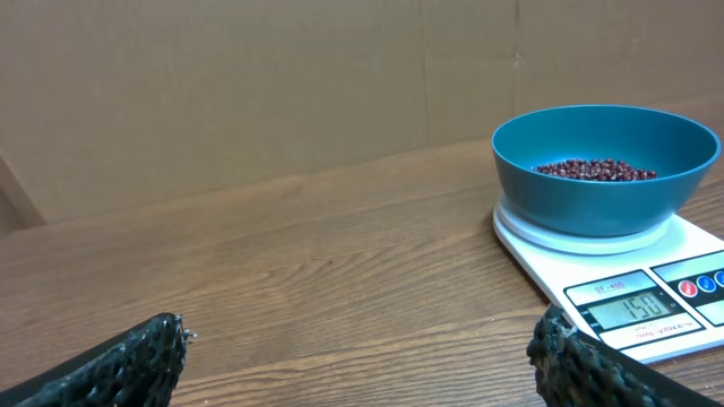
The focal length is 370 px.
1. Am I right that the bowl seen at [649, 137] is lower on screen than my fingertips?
no
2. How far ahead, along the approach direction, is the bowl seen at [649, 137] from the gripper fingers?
26.9 cm
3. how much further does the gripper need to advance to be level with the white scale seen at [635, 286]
15.0 cm
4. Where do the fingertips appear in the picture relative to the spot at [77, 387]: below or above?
above
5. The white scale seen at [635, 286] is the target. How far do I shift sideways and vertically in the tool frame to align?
20.6 cm to the right, then 10.5 cm down
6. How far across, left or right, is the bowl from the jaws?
27.1 cm to the right
